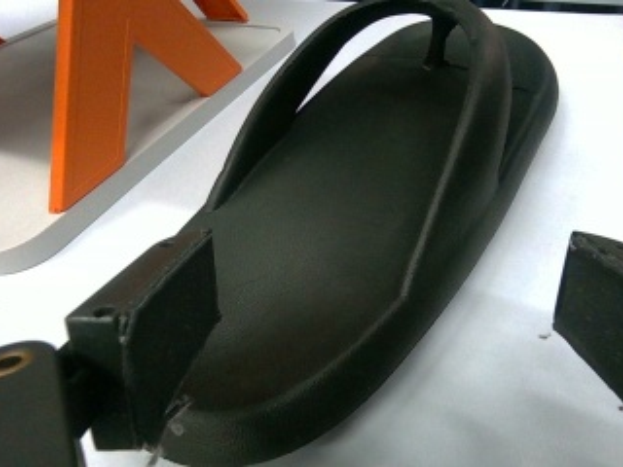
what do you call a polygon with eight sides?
An octagon
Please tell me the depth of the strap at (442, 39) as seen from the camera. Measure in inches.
9.2 inches
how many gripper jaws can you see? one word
Two
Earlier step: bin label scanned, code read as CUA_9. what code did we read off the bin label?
CUA_9
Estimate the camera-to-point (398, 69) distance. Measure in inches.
9.5 inches
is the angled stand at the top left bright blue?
No, it's orange
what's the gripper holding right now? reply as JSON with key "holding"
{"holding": null}
